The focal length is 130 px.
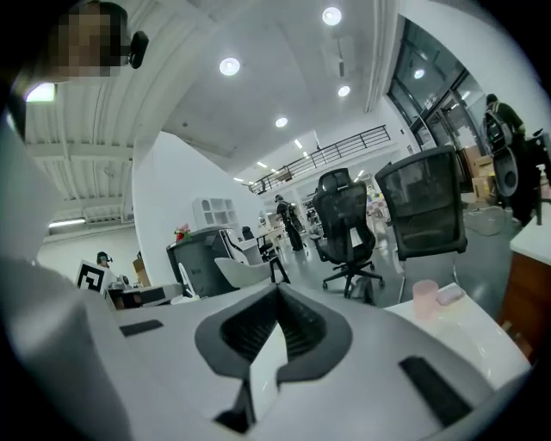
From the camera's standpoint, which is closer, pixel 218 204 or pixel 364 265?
pixel 364 265

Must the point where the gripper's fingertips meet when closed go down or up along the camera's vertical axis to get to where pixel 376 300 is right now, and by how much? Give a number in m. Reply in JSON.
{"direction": "down", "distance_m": 0.623}

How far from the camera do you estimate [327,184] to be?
1.035 meters

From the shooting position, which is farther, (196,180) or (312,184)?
(312,184)

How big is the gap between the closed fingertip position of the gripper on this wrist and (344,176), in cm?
113.7

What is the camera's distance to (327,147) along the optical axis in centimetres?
542.6

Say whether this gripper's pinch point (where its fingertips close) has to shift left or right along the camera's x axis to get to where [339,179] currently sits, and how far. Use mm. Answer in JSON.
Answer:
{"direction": "right", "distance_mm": 508}

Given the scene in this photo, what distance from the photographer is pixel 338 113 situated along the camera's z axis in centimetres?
497.5

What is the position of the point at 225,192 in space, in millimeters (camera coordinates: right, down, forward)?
(-1516, -802, 3471)

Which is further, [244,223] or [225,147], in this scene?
[225,147]

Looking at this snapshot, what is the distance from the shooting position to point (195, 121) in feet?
13.347

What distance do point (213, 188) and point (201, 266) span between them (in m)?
2.637

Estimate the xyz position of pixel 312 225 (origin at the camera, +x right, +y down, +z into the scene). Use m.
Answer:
(1.516, 0.199, 5.811)

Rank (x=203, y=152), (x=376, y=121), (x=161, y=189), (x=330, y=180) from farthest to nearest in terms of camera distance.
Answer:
(x=203, y=152)
(x=376, y=121)
(x=161, y=189)
(x=330, y=180)

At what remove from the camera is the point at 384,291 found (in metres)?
0.893

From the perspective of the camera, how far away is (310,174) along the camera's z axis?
578.8 centimetres

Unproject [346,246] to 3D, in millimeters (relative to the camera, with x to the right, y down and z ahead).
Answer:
(596, 228, 1059)

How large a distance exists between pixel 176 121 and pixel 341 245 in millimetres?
6854

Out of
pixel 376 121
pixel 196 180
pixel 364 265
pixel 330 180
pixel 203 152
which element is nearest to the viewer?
pixel 330 180

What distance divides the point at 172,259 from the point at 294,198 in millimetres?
5733

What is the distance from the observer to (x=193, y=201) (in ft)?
8.094

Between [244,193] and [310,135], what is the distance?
4.782 meters

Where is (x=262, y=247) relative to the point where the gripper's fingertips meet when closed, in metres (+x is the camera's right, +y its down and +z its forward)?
(-0.459, 0.696, 3.462)

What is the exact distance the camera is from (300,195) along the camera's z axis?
6.536 meters

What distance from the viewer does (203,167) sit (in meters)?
2.978

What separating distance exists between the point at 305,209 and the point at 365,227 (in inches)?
201.97

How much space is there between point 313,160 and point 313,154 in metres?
0.391
